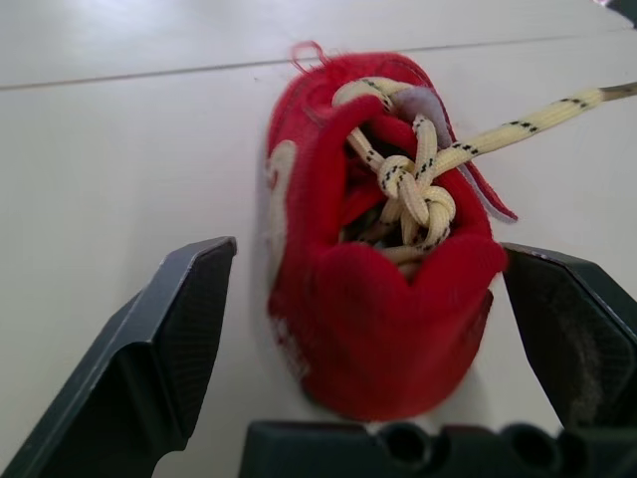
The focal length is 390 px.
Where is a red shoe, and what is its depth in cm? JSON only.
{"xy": [379, 319], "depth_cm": 7.2}
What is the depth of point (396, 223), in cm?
9.7
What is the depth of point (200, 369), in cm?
7.5
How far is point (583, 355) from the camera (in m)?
0.069
